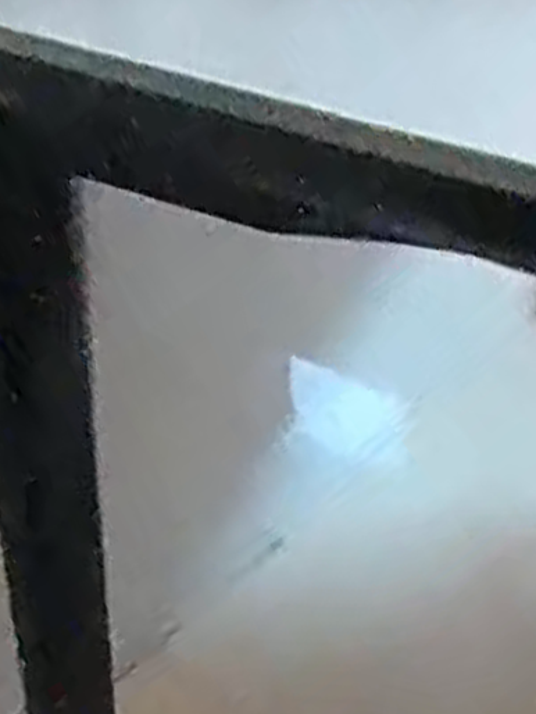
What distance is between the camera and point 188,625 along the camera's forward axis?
1210 millimetres

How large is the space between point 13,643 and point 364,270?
2.319ft

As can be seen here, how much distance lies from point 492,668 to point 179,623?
45.6 centimetres

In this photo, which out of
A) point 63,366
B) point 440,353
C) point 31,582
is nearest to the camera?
point 63,366

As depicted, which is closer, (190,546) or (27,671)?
(27,671)

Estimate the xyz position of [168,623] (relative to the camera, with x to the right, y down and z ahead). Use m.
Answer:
(-0.107, 0.287, 1.211)

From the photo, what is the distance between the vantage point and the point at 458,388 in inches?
58.01

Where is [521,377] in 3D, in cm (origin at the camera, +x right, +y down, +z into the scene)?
(35.6, 2.7, 154.1)

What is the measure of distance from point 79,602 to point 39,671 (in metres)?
0.05

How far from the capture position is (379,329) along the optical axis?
1322 mm

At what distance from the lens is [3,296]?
52.6 cm

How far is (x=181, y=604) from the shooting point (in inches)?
47.57

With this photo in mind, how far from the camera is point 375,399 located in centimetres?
135.5

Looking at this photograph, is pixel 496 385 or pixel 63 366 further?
pixel 496 385

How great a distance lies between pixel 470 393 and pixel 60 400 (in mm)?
988

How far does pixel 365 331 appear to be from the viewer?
131.3 cm

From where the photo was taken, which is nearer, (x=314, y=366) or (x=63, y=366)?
(x=63, y=366)

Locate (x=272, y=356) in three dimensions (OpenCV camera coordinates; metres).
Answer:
(0.006, -0.001, 1.261)

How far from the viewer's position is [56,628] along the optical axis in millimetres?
646

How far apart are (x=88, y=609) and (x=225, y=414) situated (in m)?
0.65

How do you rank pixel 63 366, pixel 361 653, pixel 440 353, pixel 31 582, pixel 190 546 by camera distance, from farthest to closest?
pixel 440 353 → pixel 190 546 → pixel 361 653 → pixel 31 582 → pixel 63 366

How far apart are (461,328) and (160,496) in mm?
454

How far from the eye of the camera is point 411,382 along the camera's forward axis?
4.539 feet
